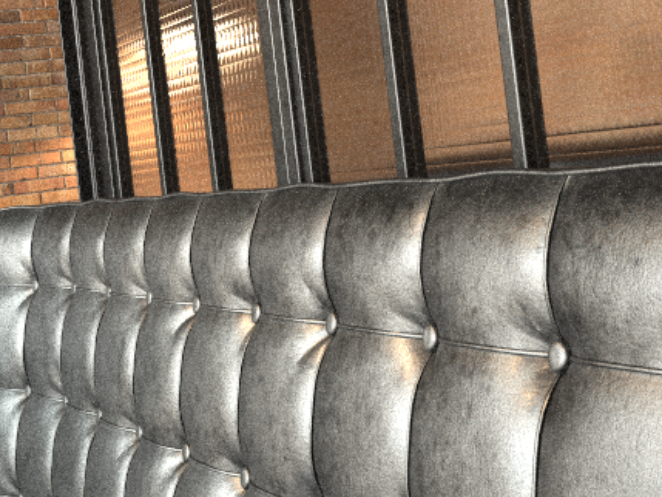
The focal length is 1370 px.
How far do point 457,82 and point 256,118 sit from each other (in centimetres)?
71

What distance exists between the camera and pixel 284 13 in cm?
233

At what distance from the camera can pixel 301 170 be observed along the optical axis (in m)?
2.35

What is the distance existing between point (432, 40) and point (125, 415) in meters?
0.68

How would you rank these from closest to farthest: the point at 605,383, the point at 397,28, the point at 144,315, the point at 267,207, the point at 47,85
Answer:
the point at 605,383
the point at 267,207
the point at 144,315
the point at 397,28
the point at 47,85

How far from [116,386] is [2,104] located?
228 inches

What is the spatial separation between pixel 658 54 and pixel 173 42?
1.54m

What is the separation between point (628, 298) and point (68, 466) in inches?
50.6

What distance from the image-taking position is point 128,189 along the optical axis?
3.29 meters

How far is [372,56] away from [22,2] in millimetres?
5663

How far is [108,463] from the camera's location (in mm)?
1842

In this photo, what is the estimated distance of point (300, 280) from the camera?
1.35 m

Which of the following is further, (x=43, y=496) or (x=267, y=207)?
(x=43, y=496)

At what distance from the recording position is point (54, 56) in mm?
7470

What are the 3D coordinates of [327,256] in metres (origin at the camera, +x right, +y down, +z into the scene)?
(0.00, 0.01, 1.30)

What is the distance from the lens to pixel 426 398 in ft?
3.67

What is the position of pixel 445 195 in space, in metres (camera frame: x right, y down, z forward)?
(0.09, -0.04, 1.13)

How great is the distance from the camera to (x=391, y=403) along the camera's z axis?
117 centimetres

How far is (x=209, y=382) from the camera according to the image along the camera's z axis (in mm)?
1532

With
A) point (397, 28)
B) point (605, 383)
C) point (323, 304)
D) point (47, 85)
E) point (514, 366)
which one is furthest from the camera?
point (47, 85)

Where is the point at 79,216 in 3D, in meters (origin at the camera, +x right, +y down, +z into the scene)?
(-0.39, -0.05, 2.10)

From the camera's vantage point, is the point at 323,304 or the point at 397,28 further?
the point at 397,28
